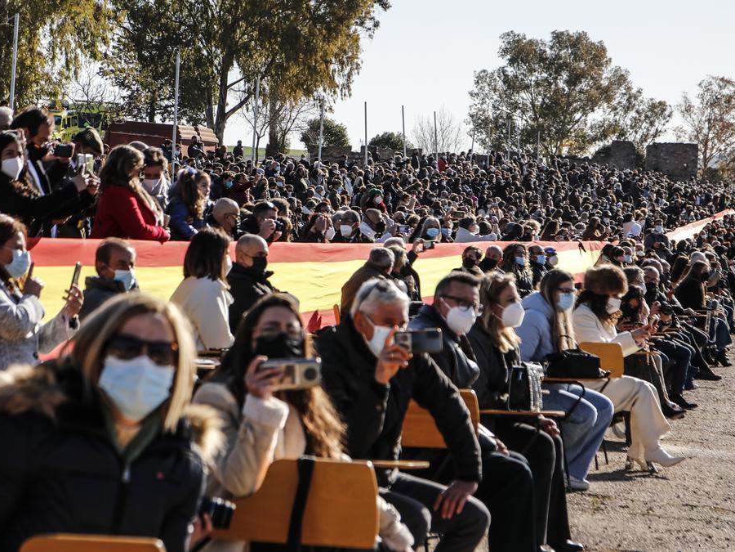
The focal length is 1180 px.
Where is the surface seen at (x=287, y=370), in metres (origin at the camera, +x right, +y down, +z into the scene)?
(-0.25, 0.30, 3.77)

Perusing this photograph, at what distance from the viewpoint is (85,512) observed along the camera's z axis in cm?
308

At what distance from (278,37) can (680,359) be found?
42.1 metres

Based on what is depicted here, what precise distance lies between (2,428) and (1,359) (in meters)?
2.52

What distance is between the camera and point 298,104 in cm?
5998

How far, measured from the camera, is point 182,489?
3.26m

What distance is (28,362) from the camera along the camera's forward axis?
550 cm

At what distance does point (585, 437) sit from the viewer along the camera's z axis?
8.47 meters

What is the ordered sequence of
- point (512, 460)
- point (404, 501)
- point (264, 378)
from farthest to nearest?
point (512, 460), point (404, 501), point (264, 378)

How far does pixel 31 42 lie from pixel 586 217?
18259 millimetres

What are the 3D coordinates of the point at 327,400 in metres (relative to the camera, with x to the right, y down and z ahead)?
(-0.15, 0.47, 4.44)

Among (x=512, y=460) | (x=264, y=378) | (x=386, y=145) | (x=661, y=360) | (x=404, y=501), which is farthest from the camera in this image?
(x=386, y=145)

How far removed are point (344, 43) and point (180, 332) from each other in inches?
2118

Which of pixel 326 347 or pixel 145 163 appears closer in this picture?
pixel 326 347

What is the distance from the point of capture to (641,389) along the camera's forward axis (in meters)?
9.74

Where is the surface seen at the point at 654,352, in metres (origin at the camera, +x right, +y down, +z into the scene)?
(2.95, 0.79, 12.24)

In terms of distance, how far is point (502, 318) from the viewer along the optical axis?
739 centimetres

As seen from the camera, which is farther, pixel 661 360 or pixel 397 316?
pixel 661 360

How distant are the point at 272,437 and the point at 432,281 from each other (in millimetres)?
11097

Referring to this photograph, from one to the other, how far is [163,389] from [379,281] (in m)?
2.23

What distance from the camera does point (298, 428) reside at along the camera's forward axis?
168 inches

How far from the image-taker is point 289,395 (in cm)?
428

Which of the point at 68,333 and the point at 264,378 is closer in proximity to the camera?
the point at 264,378
